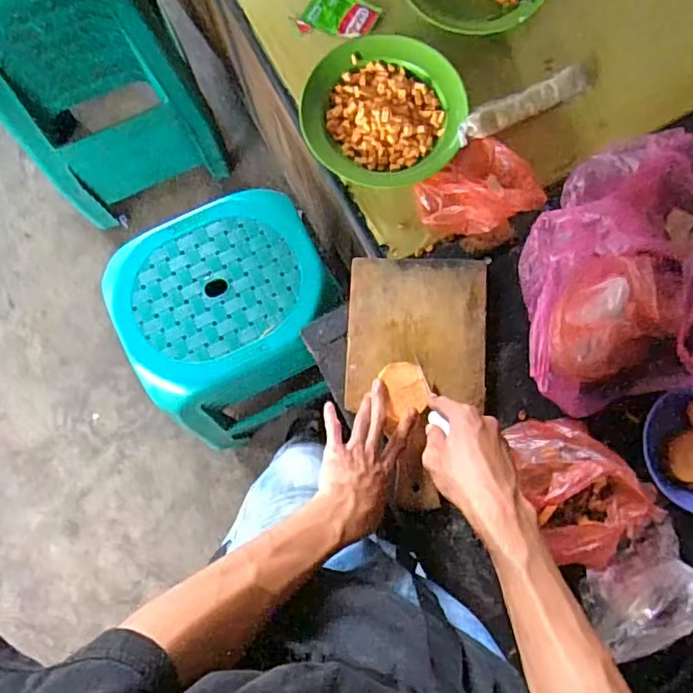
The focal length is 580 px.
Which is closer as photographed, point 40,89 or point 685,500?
point 685,500

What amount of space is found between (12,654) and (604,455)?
538mm

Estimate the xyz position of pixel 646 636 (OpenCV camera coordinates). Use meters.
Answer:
(0.319, 0.308, 0.616)

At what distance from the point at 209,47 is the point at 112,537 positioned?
1250 mm

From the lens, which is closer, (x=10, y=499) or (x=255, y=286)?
(x=255, y=286)

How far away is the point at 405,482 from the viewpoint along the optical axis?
0.672 meters

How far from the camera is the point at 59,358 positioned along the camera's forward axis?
152.0 cm

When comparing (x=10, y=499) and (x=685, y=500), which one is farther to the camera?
(x=10, y=499)

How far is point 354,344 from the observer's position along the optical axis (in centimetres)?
70.5

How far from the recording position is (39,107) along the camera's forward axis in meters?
1.097

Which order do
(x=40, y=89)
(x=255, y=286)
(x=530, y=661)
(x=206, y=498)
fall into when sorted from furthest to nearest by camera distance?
(x=206, y=498)
(x=40, y=89)
(x=255, y=286)
(x=530, y=661)

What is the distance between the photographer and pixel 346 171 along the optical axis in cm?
76.1

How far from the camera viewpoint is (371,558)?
0.579 m

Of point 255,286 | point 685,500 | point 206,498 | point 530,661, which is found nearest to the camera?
point 530,661

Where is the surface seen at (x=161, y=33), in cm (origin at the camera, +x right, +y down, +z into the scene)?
(-35.7, -60.3, 111.5)

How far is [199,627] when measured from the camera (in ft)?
1.138

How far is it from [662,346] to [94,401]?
130.8 centimetres

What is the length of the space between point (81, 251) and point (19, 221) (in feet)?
0.682

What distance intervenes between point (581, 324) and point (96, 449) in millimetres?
1227

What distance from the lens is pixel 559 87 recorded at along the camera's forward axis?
0.763m

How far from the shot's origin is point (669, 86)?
0.766 meters

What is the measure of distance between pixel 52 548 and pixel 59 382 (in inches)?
16.25

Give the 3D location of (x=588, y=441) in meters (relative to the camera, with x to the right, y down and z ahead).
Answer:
(0.263, 0.103, 0.629)
